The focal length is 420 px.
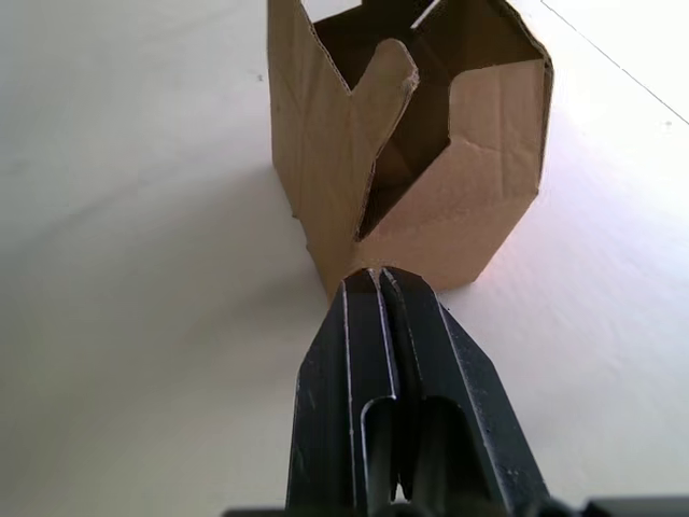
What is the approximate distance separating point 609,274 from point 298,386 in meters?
0.176

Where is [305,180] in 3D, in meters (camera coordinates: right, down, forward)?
(-0.015, -0.031, 0.169)

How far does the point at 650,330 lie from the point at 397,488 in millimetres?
161

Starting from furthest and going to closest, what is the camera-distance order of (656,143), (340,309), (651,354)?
1. (656,143)
2. (651,354)
3. (340,309)

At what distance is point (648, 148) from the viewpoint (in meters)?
0.228

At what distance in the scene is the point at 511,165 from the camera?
135 millimetres

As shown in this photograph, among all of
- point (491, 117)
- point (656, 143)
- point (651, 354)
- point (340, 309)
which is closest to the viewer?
point (340, 309)

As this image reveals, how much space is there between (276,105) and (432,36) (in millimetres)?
69

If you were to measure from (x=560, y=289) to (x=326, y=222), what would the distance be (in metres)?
0.109

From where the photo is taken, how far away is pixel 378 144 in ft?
0.361

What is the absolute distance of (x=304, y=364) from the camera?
0.069 m

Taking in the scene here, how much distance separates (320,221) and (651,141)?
0.200 meters

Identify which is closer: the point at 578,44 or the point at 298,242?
the point at 298,242

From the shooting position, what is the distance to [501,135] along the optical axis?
12.8 centimetres

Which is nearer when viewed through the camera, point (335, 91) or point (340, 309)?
point (340, 309)

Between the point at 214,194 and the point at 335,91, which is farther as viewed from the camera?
the point at 214,194

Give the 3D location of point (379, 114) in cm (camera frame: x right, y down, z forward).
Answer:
(0.9, -3.7, 10.7)

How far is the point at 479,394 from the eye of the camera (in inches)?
2.43

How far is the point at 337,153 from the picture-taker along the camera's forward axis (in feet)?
0.429

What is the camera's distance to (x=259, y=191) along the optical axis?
0.688 ft

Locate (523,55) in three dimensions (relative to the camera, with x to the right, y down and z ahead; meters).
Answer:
(0.054, -0.061, 0.125)

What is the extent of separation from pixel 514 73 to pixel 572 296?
10.7 centimetres

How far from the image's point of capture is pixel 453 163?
0.128 m
